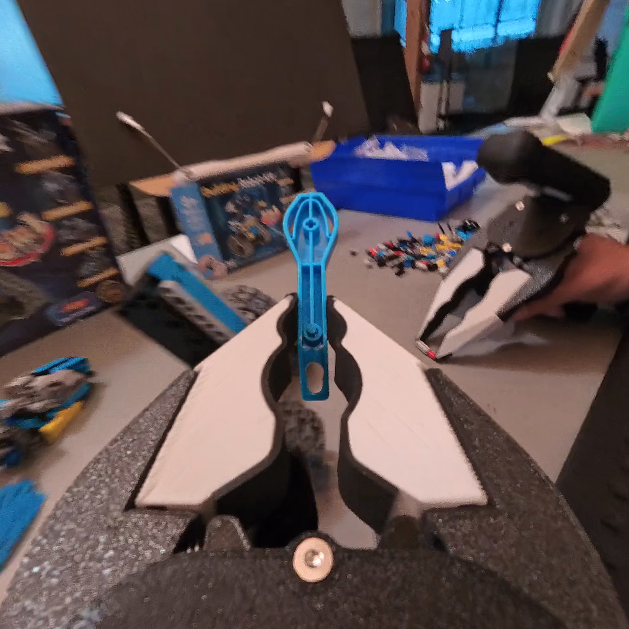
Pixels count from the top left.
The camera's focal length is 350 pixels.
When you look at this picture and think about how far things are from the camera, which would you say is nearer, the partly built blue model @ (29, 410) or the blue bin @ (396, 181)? The partly built blue model.
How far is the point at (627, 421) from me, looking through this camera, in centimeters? 22.6 cm.
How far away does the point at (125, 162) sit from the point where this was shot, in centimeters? 44.4 cm.
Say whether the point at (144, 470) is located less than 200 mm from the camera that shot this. Yes.
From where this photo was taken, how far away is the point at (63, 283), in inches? 16.5 in.
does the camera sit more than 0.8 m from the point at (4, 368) No.
